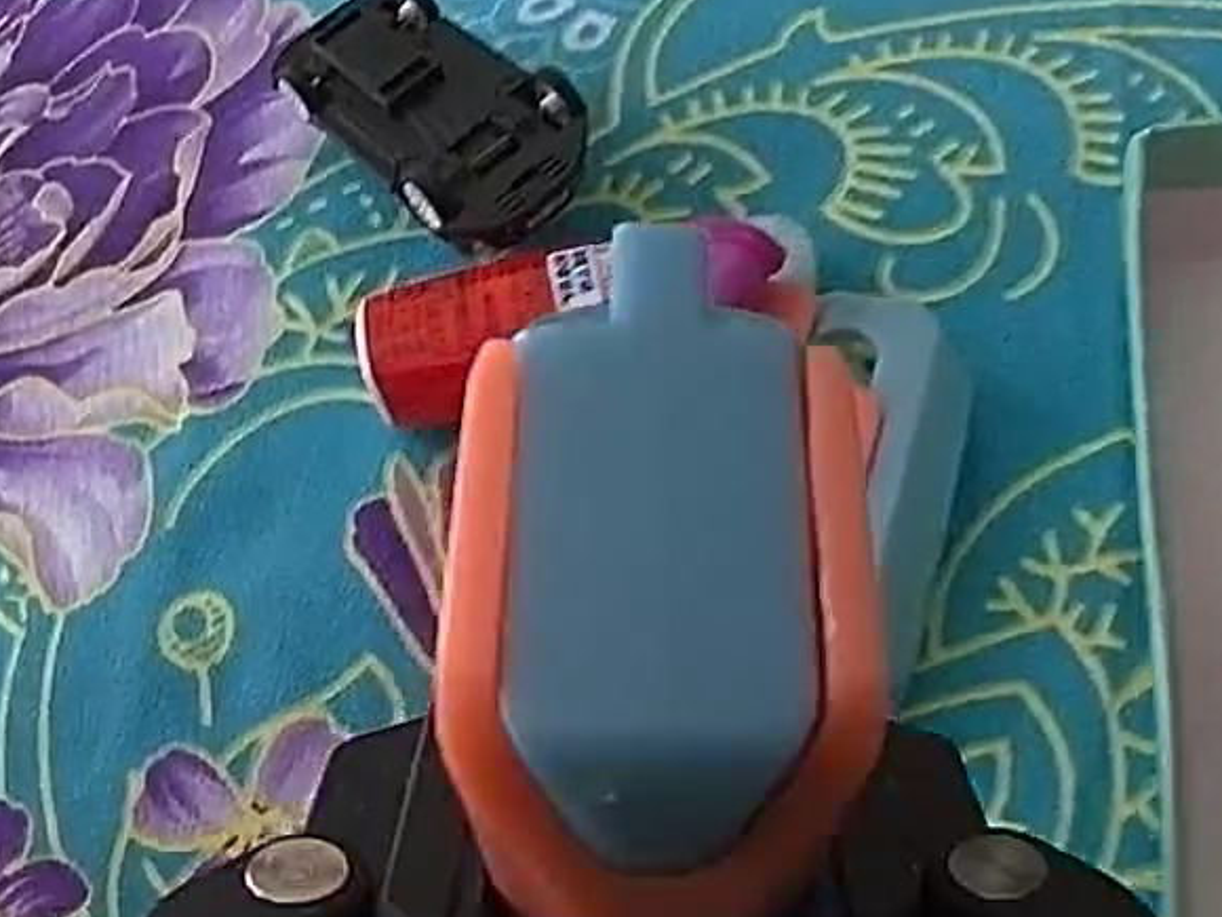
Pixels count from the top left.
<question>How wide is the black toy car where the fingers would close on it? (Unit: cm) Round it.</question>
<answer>3 cm</answer>
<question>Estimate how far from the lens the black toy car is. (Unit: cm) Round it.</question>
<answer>23 cm</answer>
